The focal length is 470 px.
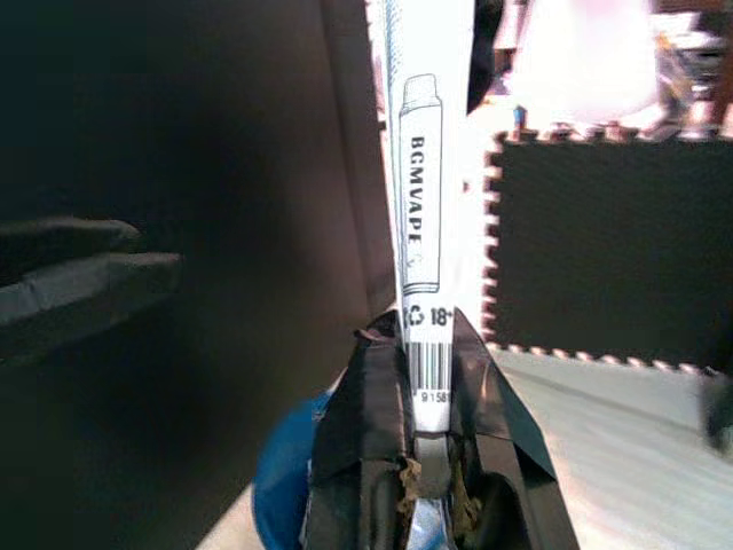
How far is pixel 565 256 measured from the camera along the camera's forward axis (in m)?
0.94

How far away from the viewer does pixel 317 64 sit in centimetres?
88.0

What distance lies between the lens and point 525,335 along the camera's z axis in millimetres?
1106

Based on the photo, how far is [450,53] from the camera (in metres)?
0.07

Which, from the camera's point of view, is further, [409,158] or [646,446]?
[646,446]

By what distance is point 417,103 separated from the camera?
0.239ft

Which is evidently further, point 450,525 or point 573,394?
point 573,394

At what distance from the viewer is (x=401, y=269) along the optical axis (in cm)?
7.7

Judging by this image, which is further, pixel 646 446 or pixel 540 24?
pixel 540 24

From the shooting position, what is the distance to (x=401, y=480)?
63mm

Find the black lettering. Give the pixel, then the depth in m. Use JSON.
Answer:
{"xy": [416, 193], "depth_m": 0.075}

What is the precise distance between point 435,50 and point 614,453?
1022 mm

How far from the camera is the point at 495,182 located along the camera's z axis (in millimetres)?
898

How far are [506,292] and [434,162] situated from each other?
3.354 ft

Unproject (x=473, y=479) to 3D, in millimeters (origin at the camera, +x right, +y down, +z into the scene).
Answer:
(15, 29, 65)

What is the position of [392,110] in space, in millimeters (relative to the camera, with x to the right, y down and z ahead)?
(4, -25, 74)

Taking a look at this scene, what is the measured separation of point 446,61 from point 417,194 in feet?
0.07

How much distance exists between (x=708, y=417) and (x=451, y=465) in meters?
1.07
